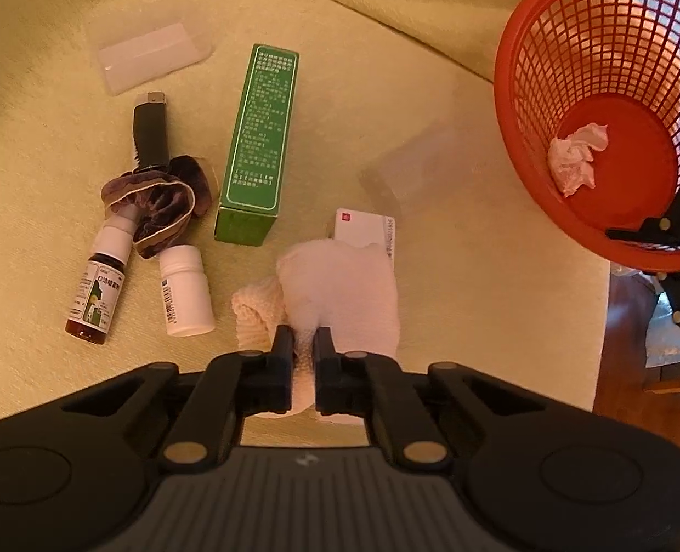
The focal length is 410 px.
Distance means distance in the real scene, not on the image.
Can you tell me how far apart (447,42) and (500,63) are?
0.154m

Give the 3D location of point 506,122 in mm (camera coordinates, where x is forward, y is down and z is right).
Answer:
(230, -93, 106)

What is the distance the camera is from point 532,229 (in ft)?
1.083

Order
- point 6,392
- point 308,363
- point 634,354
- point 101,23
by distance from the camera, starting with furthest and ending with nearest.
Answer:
1. point 634,354
2. point 101,23
3. point 6,392
4. point 308,363

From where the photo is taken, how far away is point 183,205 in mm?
201

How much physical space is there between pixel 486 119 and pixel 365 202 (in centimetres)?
16.8

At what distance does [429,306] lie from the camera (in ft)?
0.911

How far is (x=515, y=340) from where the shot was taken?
0.295m

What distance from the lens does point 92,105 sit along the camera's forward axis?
0.235 m

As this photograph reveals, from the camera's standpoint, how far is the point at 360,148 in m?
0.295

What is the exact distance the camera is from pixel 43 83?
223 mm

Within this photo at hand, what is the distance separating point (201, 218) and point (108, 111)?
4.28 inches

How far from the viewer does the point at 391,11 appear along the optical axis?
13.33 inches

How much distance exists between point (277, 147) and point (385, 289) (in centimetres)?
10.0

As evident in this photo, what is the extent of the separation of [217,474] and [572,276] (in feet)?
1.197

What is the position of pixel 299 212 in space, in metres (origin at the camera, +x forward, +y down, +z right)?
(0.267, -0.042, -0.027)

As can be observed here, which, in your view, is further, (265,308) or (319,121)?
(319,121)

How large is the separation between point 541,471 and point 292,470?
0.133ft

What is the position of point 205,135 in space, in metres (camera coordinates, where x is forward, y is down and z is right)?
(0.258, -0.095, -0.091)

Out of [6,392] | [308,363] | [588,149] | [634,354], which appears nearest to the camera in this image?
[308,363]

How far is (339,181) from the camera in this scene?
283 mm

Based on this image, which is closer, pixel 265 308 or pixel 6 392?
pixel 265 308

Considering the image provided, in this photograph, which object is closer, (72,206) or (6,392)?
(6,392)
